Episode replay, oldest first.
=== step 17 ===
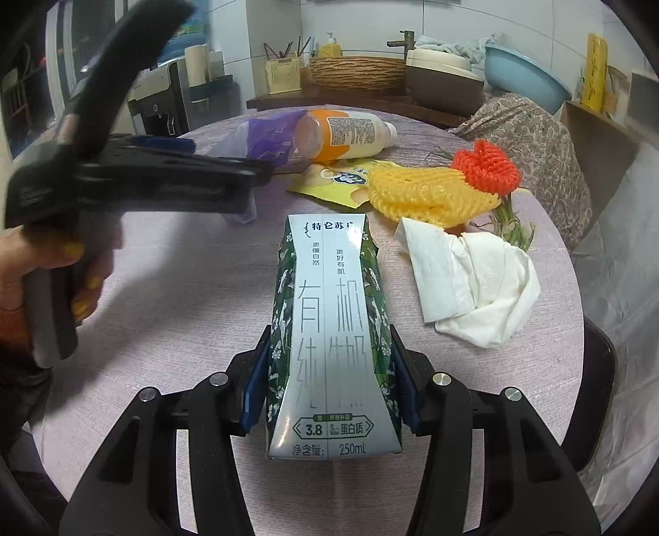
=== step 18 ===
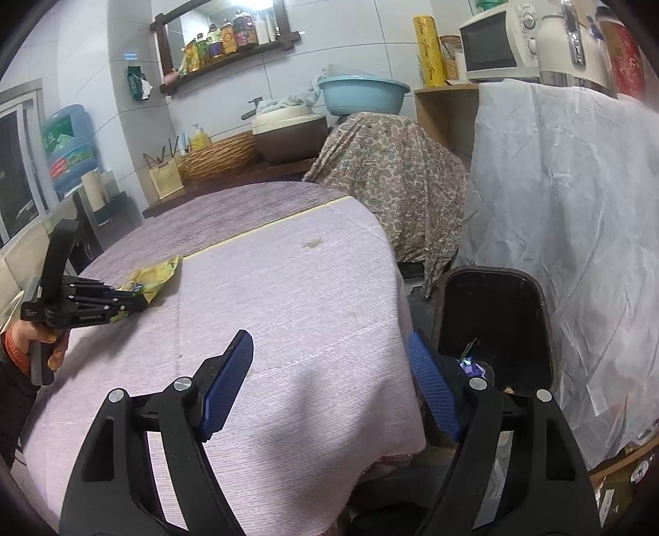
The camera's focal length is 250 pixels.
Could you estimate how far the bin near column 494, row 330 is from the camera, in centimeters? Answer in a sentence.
The estimated depth of the bin near column 494, row 330 from the camera is 48.5 centimetres.

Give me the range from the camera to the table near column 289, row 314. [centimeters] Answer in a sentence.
Seen from the camera, the table near column 289, row 314 lies at a depth of 22.0 centimetres.

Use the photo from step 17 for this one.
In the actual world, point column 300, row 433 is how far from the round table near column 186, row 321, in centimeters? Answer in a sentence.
Taking depth into account, point column 300, row 433 and the round table near column 186, row 321 are 12.6 centimetres apart.

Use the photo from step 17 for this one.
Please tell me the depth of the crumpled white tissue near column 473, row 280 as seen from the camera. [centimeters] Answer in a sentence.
The distance from the camera to the crumpled white tissue near column 473, row 280 is 12.6 centimetres.

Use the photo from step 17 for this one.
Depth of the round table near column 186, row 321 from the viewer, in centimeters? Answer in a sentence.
The distance between the lens and the round table near column 186, row 321 is 15.4 centimetres.

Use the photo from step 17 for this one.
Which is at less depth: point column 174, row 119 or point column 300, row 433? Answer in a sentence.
Between point column 174, row 119 and point column 300, row 433, the one more in the foreground is point column 300, row 433.

